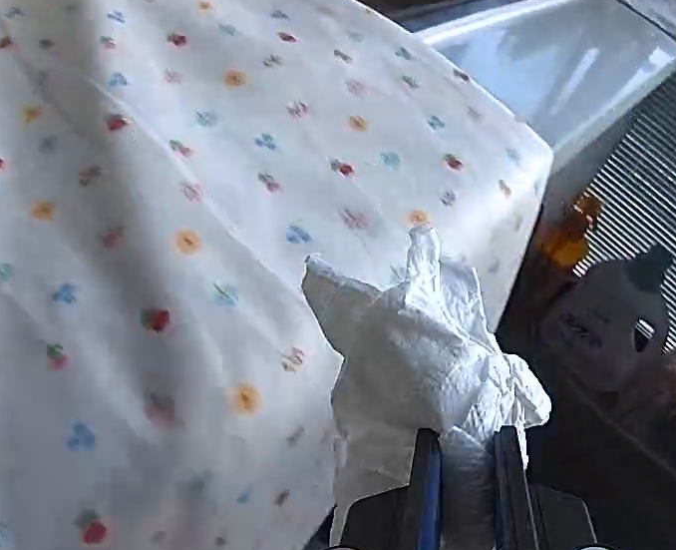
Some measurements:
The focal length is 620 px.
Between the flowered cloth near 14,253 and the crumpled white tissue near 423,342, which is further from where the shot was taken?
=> the flowered cloth
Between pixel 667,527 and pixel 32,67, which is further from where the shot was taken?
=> pixel 667,527
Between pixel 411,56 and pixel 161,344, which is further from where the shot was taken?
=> pixel 411,56
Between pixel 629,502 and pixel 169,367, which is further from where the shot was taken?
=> pixel 629,502
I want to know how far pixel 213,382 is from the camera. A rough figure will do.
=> 15 cm
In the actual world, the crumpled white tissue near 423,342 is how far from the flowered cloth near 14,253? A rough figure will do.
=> 12 cm
